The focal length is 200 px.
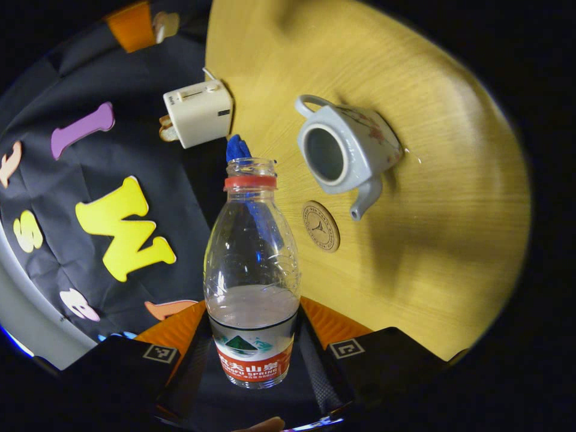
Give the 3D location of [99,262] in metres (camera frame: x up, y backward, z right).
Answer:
(-0.195, -0.426, -0.675)

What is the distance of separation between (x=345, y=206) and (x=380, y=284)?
127 mm

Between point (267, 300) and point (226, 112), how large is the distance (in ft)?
1.42

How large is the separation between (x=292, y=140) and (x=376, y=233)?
0.18 metres

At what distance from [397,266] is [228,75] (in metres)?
0.47

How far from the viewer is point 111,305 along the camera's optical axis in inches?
17.90

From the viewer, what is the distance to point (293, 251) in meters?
0.11

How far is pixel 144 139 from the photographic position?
0.45 m

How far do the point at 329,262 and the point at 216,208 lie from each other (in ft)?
1.34

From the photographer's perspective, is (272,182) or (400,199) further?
(400,199)

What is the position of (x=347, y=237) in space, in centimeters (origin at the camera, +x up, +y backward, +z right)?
(-3.4, -25.7, 8.3)

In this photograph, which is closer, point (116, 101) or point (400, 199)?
point (400, 199)

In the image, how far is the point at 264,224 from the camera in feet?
0.33

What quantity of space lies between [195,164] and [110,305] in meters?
0.76

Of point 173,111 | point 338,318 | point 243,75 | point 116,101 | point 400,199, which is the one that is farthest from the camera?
point 116,101

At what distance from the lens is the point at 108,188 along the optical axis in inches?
16.37

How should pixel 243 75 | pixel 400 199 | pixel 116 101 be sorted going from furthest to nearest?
pixel 116 101
pixel 243 75
pixel 400 199

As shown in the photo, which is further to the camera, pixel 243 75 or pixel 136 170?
pixel 136 170

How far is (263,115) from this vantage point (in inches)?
10.92

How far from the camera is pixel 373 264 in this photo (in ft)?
0.73

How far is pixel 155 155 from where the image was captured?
0.48 meters

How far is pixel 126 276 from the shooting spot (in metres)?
0.48

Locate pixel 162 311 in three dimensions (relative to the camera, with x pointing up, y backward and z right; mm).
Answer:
(-428, -542, -468)
